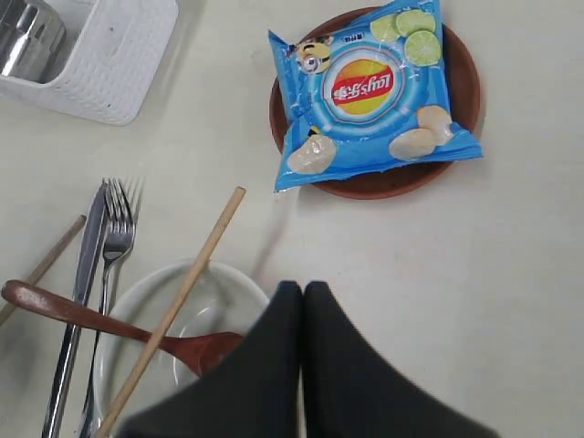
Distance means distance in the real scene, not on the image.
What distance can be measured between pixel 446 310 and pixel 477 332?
2.2cm

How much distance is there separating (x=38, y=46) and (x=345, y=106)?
0.29 metres

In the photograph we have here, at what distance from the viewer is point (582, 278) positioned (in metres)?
0.28

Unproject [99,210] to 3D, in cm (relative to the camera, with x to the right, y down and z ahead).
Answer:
(-16.0, 0.8, 37.8)

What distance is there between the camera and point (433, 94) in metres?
0.28

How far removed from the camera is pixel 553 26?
32.1 centimetres

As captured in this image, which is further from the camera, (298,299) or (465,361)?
(465,361)

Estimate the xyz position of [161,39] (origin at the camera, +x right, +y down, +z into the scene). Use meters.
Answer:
(-0.114, -0.142, 0.399)

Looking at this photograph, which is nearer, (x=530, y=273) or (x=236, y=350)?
(x=236, y=350)

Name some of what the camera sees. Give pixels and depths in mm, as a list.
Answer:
- basket (119, 63): 358 mm
- blue crisp bag (365, 92): 302 mm
- bowl (219, 292): 314 mm

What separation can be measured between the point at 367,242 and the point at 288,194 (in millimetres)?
70

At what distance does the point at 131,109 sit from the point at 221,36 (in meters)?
0.10

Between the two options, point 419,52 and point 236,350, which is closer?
point 236,350

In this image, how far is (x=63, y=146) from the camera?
1.357 ft

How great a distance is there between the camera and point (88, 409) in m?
0.34

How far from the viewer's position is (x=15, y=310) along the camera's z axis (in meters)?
0.38

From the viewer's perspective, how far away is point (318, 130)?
0.980 feet

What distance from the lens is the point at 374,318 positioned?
0.30 metres
